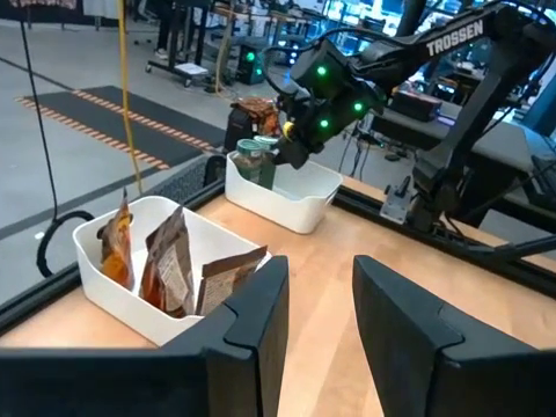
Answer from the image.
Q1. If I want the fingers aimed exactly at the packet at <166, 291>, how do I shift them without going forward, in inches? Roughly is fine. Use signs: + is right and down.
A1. (-5, +6)

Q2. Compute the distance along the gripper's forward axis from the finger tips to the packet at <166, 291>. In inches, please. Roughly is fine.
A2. 9

